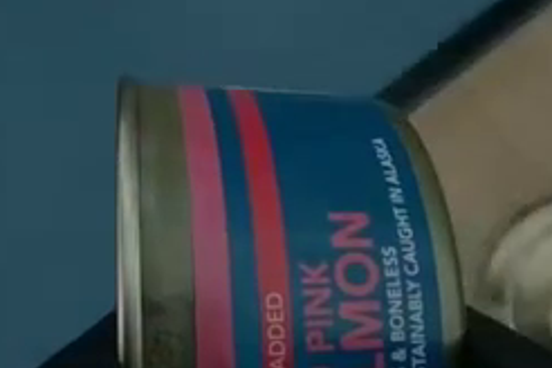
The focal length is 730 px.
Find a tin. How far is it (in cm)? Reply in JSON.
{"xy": [290, 277], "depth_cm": 8.5}
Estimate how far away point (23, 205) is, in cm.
57.8
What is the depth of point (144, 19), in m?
0.560
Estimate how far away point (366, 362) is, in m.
0.084
